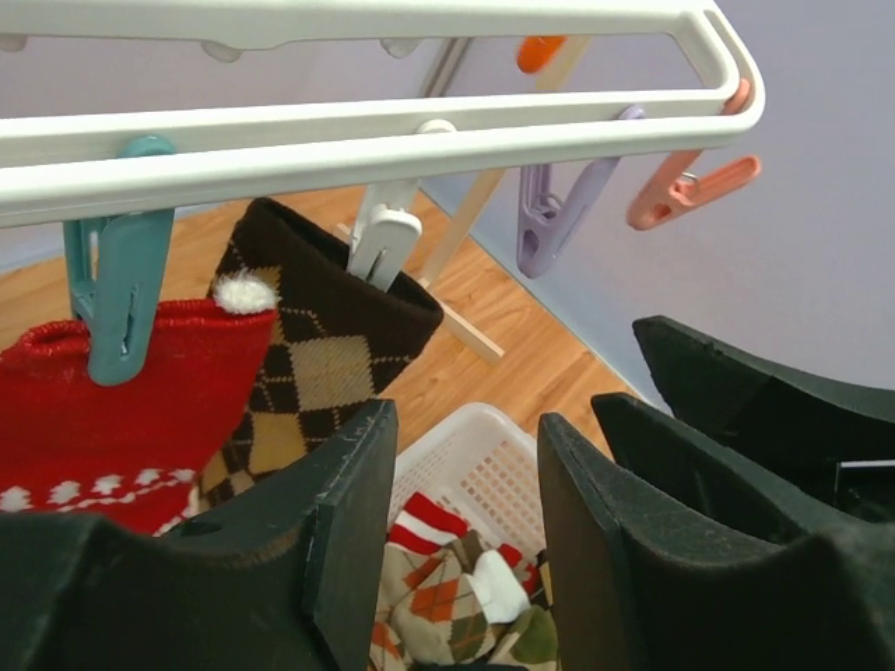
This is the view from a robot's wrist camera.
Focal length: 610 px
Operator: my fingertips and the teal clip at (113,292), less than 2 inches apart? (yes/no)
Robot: no
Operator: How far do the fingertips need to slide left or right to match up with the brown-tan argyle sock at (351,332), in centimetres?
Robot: 3.5 centimetres to the left
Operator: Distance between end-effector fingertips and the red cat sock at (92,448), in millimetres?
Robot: 114 millimetres
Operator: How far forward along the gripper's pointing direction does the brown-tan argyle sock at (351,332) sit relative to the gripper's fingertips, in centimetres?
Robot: 3.7 centimetres
